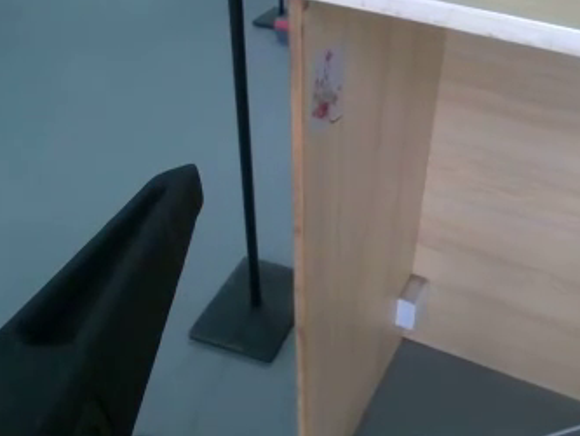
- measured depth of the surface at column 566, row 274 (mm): 955
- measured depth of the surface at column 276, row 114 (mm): 2115
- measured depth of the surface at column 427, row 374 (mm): 1179
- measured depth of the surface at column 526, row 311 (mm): 1047
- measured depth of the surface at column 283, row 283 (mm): 1453
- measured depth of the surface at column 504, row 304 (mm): 1065
